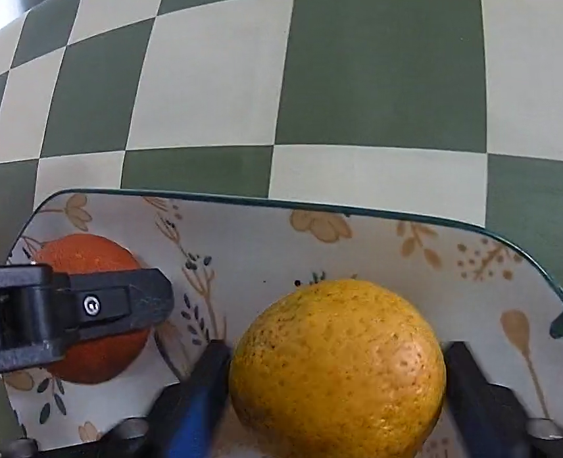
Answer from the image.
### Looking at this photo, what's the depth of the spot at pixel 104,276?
11.5 centimeters.

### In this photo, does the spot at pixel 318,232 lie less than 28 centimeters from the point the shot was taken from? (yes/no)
Yes.

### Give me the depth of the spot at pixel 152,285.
12.9 centimeters.

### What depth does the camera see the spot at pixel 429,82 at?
12.8 centimeters.

